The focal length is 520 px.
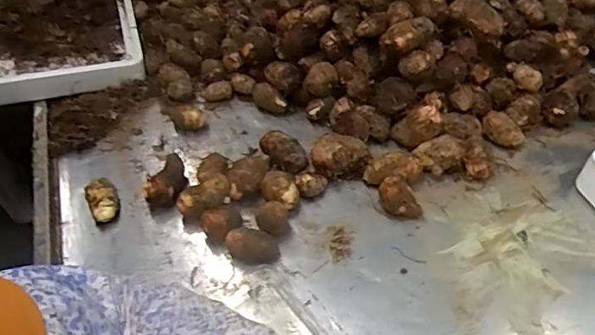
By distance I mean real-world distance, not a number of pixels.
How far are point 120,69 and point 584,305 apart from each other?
2.416 feet

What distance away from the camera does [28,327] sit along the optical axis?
0.980ft

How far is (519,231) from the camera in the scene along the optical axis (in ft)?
2.134

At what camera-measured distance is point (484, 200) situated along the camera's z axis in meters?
0.685

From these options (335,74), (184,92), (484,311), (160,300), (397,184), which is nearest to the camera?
(160,300)

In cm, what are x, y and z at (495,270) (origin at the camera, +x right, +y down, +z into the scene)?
(23.1, 12.0, 61.9)

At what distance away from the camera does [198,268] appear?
0.657 m

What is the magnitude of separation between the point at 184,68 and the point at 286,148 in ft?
0.917

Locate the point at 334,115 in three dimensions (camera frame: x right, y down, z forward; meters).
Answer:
(0.054, -0.075, 0.751)

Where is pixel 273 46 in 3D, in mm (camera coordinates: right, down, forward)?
(-38, -188, 804)

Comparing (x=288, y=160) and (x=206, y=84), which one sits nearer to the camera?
(x=288, y=160)

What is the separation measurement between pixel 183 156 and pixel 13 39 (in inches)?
16.18

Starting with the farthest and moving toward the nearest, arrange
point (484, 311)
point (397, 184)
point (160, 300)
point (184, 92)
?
point (184, 92) > point (397, 184) > point (484, 311) > point (160, 300)

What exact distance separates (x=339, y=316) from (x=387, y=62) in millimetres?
356

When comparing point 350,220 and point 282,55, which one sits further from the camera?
point 282,55

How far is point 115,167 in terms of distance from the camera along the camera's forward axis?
0.773 m

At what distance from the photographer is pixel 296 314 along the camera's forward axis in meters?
0.602

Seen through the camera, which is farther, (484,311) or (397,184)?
(397,184)

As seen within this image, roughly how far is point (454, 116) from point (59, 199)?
57.4cm

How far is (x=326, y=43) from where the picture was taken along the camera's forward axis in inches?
30.75

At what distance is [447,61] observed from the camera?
74.3 cm

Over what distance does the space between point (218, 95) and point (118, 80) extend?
0.555 feet

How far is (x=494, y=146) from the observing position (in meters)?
0.730
